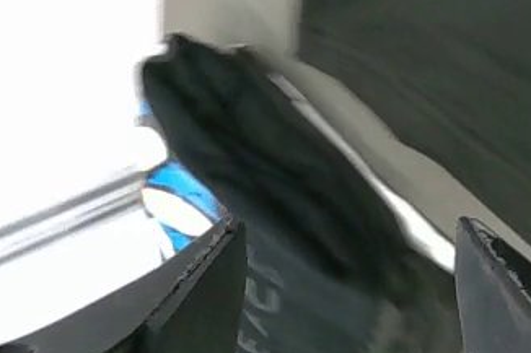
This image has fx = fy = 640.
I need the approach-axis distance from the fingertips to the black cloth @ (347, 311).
2.9 in
